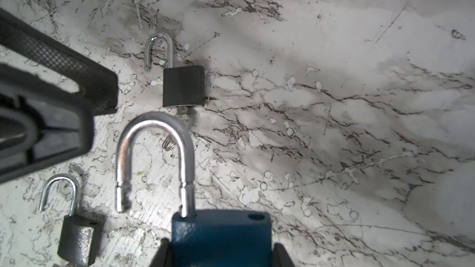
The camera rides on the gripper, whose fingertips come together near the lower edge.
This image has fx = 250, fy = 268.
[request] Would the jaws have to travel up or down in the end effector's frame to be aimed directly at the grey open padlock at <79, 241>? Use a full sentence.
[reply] In the gripper frame, the vertical direction toward the grey open padlock at <79, 241> is down.
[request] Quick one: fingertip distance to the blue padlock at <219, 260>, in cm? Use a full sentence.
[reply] From the end effector fingertips to the blue padlock at <219, 260> it is 1.0 centimetres.
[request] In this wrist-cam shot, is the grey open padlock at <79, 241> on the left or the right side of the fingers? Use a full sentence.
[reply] The grey open padlock at <79, 241> is positioned to the gripper's left.
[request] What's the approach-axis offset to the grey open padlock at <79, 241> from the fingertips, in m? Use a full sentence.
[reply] Along the gripper's pointing direction, the grey open padlock at <79, 241> lies ahead of the fingertips by 0.067 metres.
